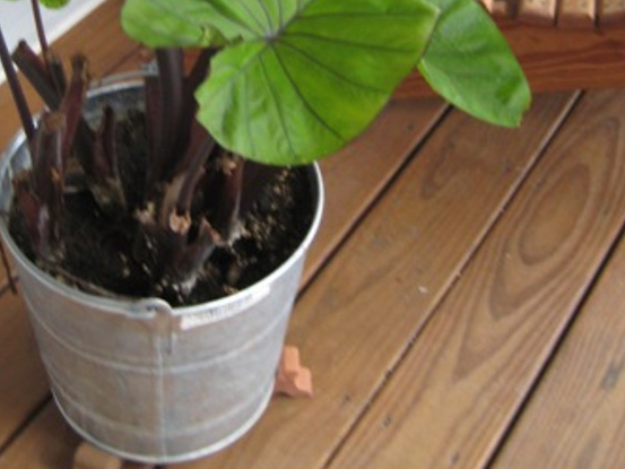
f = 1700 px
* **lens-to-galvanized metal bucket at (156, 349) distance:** 1.51 m
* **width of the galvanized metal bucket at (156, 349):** 0.32 m
